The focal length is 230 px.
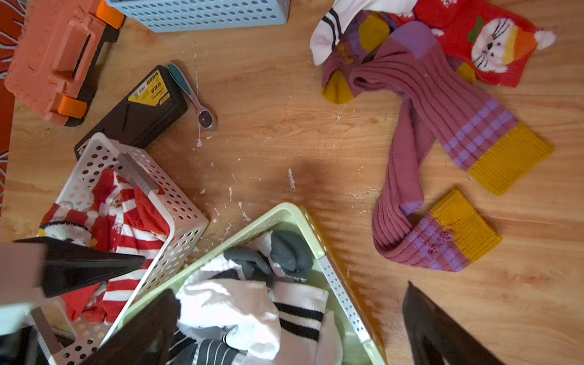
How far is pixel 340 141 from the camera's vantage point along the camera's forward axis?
32.2 cm

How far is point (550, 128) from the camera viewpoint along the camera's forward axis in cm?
25.4

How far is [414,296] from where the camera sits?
0.300 ft

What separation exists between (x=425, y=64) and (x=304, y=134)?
0.164 metres

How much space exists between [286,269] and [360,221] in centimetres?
11.2

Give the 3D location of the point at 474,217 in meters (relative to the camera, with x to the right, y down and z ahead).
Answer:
(0.205, 0.036, 0.265)

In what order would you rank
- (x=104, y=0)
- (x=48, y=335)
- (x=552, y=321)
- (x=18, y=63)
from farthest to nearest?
(x=18, y=63) > (x=104, y=0) > (x=48, y=335) > (x=552, y=321)

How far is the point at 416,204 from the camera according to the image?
0.273m

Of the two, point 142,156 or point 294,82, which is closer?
point 294,82

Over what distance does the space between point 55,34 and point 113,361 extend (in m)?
0.636

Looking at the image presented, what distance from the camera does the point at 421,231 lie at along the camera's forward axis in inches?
10.62

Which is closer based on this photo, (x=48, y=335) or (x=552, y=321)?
(x=552, y=321)

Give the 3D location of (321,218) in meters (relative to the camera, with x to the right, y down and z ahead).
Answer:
(0.041, 0.046, 0.326)

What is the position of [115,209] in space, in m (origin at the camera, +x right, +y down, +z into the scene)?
(-0.278, 0.039, 0.370)

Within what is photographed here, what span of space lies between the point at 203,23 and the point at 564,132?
0.497 metres

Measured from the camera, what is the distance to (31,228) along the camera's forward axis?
522 millimetres

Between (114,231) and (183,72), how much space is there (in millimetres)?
272

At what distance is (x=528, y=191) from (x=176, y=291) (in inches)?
17.70

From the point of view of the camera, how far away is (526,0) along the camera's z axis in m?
0.261

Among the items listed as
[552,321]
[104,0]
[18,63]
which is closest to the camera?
[552,321]

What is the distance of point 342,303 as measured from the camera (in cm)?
23.3

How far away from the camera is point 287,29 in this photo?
1.149ft

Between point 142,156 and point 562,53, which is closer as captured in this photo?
point 562,53
